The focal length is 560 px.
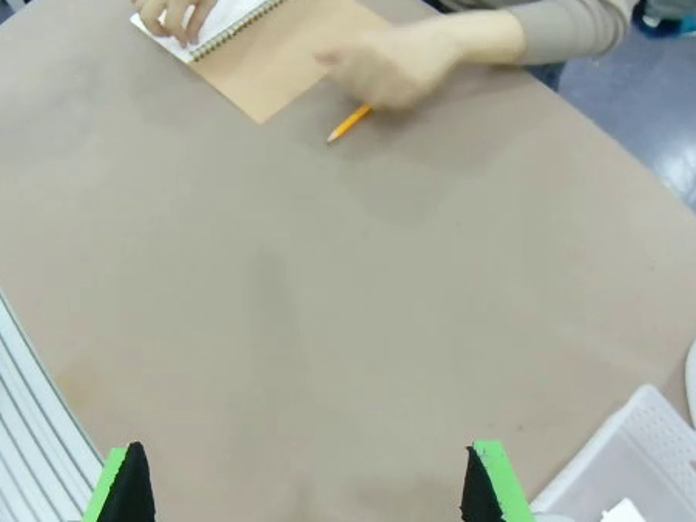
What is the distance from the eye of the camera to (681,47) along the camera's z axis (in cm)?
180.8

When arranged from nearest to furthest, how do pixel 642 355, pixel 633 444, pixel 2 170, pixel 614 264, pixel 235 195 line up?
pixel 633 444, pixel 642 355, pixel 614 264, pixel 235 195, pixel 2 170

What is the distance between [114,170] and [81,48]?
236mm

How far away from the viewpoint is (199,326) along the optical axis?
49.6 centimetres

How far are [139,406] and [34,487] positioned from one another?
26.6cm

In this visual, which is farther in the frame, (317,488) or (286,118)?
(286,118)

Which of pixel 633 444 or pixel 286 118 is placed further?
pixel 286 118

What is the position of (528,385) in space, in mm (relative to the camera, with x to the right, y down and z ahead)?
(157, 105, 459)

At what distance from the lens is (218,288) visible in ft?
1.673

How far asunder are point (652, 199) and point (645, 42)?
1.707 metres

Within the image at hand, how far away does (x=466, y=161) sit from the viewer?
55.2cm

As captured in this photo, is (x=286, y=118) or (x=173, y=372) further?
(x=286, y=118)

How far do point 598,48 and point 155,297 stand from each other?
55.2 centimetres

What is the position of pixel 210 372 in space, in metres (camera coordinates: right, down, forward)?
(-0.121, 0.098, 0.478)

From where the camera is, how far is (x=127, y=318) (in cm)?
50.3

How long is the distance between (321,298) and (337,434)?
122mm

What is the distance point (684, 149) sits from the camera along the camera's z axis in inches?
63.50

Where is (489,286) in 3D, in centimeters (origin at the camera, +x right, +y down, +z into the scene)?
(12.9, 2.2, 49.7)

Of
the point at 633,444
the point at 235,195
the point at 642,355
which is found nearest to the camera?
the point at 633,444

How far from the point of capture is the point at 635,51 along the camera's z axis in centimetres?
178.9

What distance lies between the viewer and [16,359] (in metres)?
0.642

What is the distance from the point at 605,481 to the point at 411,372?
198 millimetres

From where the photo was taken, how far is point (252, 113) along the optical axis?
1.936 feet
